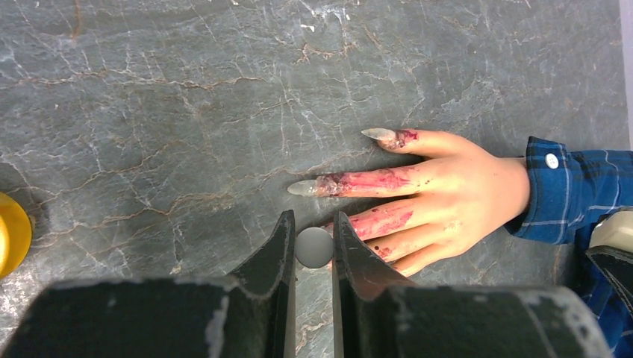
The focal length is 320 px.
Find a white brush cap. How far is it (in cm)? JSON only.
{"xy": [313, 247], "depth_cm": 12.2}
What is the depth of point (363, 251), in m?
0.097
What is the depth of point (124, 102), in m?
0.137
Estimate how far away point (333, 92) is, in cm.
19.9
